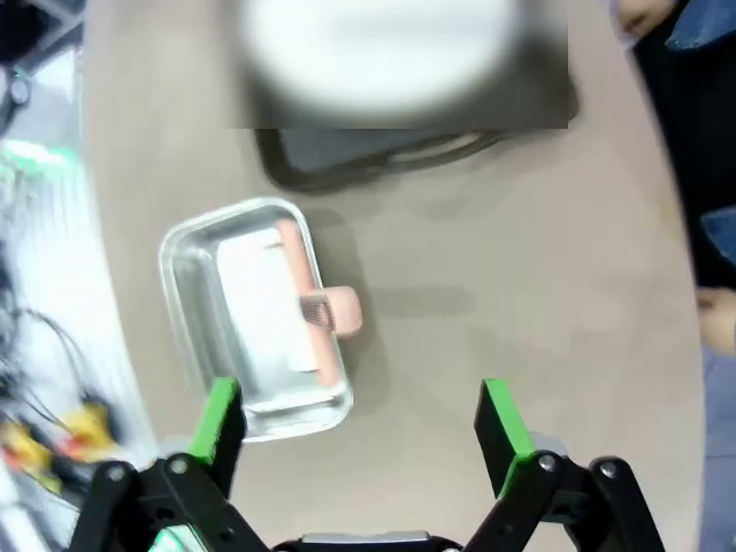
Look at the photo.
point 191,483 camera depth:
3.5 inches.
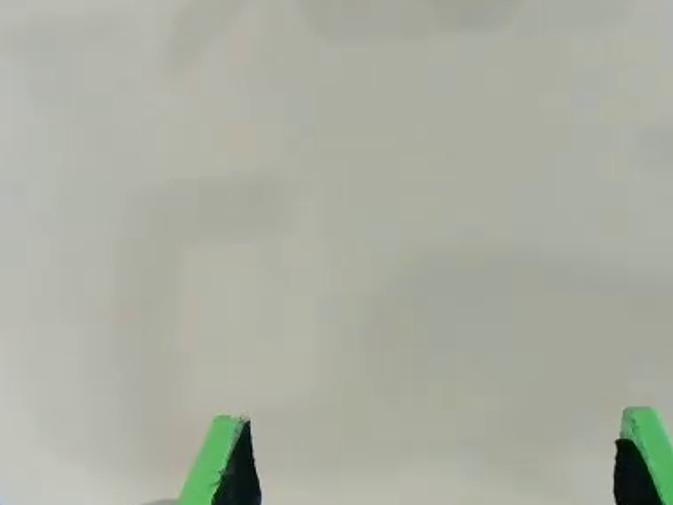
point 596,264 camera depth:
15.2 inches.
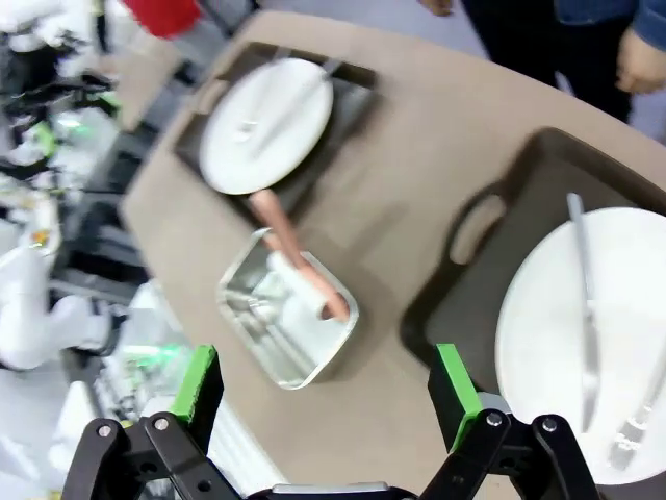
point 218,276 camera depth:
22.4 inches.
